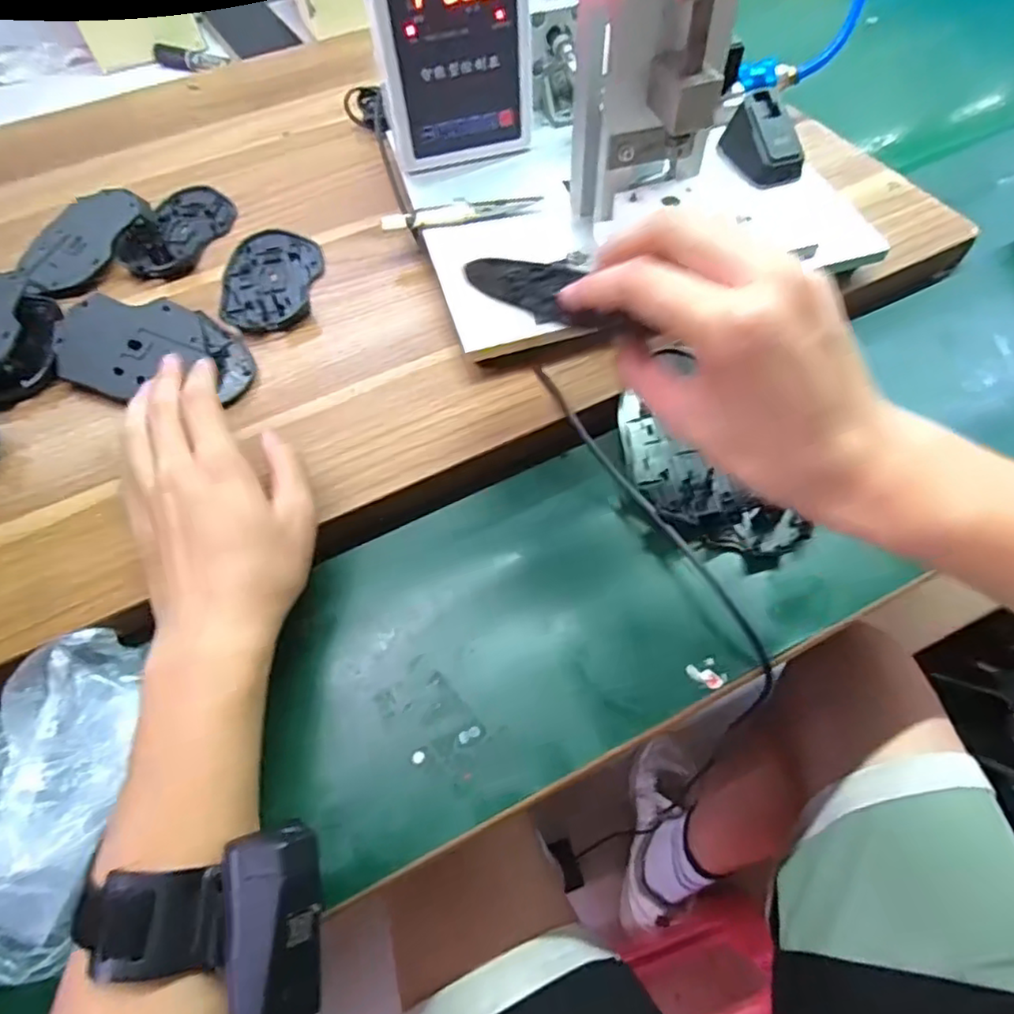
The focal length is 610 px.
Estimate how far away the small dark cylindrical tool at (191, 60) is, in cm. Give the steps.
Edge pixels: (152, 51), (229, 62)
Physical size parallel to the image plane ~ 9.0 cm
Size in pixels = sqrt((229 - 152)**2 + (62 - 51)**2) = 78 px
Distance = focal length * physical size / size in pixels = 610 * 9.0 / 78 = 70.4 cm
